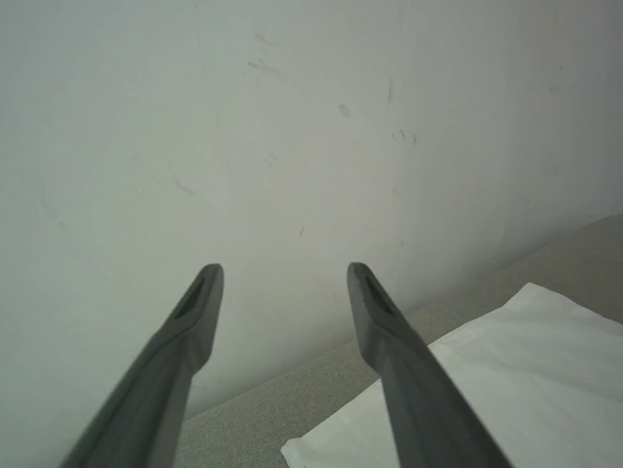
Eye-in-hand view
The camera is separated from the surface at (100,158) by 30 cm.
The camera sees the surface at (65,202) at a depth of 31 cm.
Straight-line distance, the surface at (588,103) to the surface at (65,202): 71 cm.
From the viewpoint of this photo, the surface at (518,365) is 33 cm away.
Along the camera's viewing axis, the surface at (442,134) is 42 cm out.
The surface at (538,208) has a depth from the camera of 56 cm.
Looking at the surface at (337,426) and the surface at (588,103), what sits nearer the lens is the surface at (337,426).
